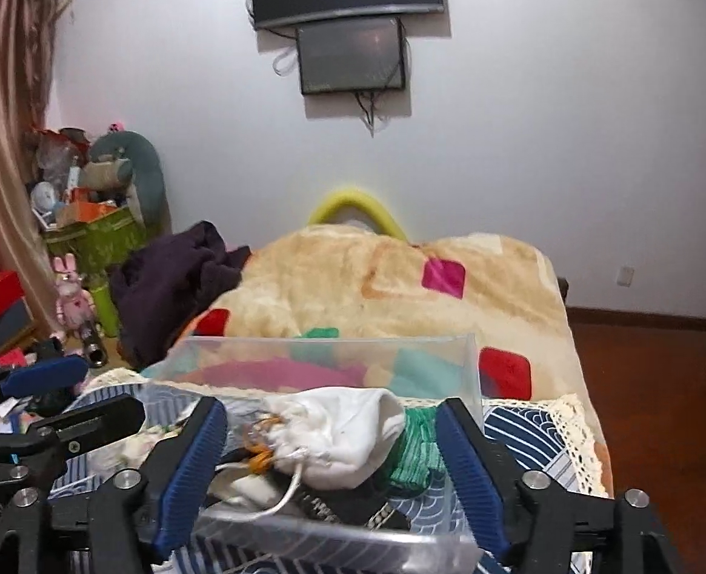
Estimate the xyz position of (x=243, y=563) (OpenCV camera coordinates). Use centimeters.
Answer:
(-7.1, 18.3, 19.1)

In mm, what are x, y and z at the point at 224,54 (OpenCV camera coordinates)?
(-515, -987, 1288)

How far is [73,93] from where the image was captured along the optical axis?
56.17 inches

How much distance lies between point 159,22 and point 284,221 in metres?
1.166

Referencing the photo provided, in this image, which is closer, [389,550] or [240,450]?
[389,550]

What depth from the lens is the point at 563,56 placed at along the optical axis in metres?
1.055

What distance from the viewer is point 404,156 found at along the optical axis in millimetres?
1382

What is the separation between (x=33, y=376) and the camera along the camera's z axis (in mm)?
148

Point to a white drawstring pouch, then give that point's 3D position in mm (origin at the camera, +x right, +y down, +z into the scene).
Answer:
[346, 439], at (-3, 78, 182)

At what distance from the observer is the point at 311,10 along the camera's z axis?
1.104 metres

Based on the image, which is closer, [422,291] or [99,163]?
[422,291]

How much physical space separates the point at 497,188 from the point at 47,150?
2158 mm

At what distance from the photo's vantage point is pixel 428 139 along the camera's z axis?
1336 mm

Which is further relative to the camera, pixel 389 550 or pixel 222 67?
pixel 222 67

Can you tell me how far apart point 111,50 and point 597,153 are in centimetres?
225.8

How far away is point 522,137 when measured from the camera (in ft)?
4.101

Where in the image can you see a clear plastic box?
[461, 360]

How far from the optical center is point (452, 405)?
108mm

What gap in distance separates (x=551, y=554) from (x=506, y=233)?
1528 millimetres
